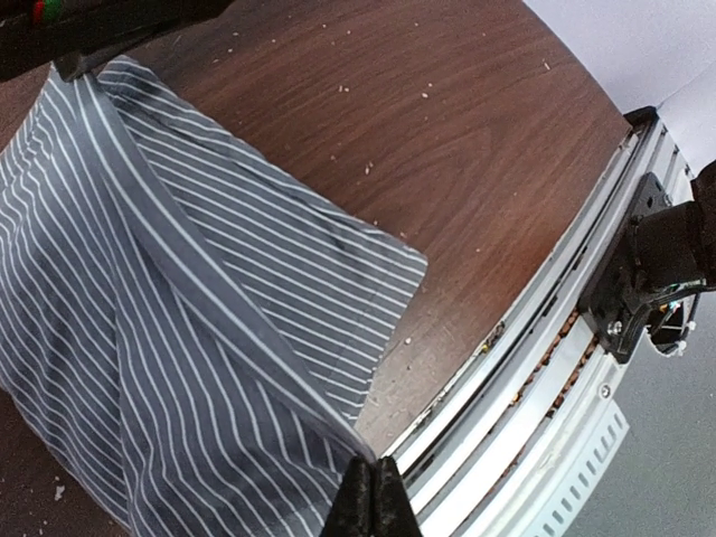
The z-distance from the camera to the surface at (135, 411) is fifteen centimetres.
The z-distance from the camera to the surface at (529, 461) is twenty-one centimetres.
The z-distance from the camera to the surface at (347, 140) is twenty-one centimetres.
The z-distance from the camera to the underwear @ (168, 280) is sixteen centimetres.
The z-distance from the camera to the surface at (408, 274) is twenty centimetres.
The z-distance from the camera to the surface at (480, 264) is twenty-two centimetres.
Along the camera's viewing axis, the surface at (285, 291) is eighteen centimetres out.
